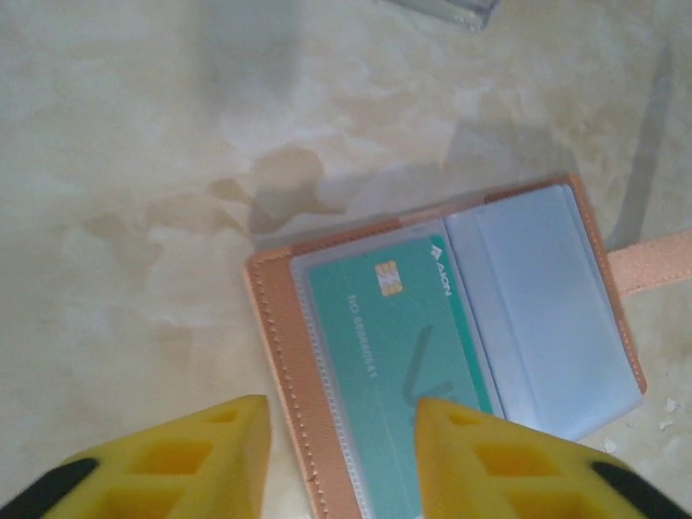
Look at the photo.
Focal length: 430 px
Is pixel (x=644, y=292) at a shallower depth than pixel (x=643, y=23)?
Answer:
Yes
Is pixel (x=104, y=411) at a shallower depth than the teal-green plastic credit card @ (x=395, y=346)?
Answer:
Yes
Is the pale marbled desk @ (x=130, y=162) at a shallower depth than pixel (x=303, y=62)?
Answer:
Yes
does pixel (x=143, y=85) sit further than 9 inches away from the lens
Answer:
No
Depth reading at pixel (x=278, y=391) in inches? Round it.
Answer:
5
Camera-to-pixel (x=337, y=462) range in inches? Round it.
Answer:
5
